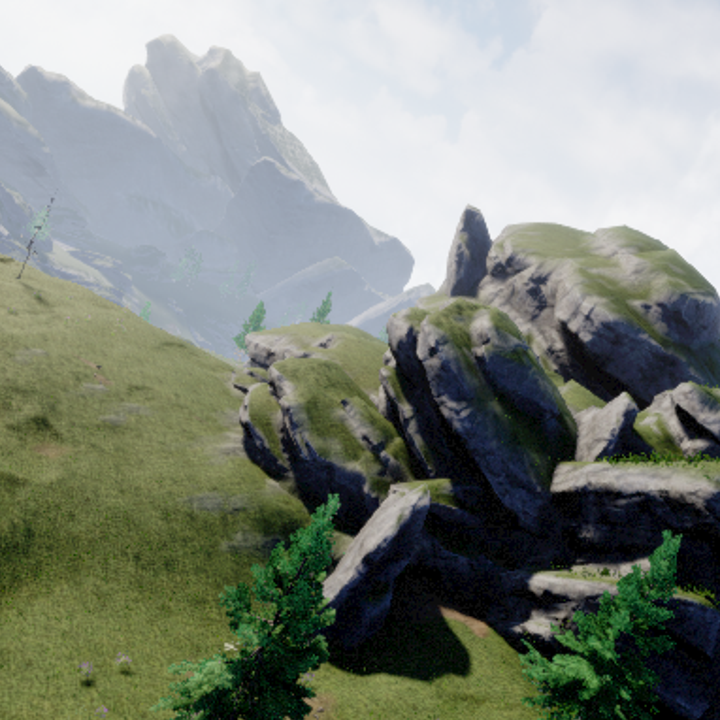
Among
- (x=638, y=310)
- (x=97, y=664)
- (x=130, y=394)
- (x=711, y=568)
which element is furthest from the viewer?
(x=638, y=310)

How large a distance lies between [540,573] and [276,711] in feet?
61.5

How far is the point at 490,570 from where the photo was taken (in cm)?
3395

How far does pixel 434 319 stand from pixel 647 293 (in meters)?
30.3

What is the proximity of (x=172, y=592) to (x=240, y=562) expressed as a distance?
4178 millimetres

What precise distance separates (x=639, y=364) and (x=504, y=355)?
23460mm

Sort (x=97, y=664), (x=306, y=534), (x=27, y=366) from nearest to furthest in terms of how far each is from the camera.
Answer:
(x=306, y=534) → (x=97, y=664) → (x=27, y=366)

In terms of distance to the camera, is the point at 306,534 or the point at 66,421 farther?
the point at 66,421

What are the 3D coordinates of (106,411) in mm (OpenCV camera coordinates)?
(-16238, 3555, 39435)

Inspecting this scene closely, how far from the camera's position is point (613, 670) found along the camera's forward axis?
67.8ft

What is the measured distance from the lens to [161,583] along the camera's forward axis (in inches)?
1150

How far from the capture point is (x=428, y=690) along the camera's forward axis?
25.5 meters

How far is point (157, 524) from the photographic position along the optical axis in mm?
32115

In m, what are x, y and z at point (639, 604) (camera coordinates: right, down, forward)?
(10.07, 8.79, 20.41)

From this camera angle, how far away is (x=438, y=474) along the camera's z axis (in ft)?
123

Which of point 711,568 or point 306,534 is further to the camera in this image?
point 711,568

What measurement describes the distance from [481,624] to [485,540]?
5.65 m

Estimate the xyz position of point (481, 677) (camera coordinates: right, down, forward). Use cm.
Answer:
(577, 1499, 2672)

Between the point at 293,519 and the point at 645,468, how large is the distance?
1973 centimetres

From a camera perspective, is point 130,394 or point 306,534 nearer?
point 306,534

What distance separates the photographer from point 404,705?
24433mm

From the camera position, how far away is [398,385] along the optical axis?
1665 inches

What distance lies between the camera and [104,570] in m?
28.7
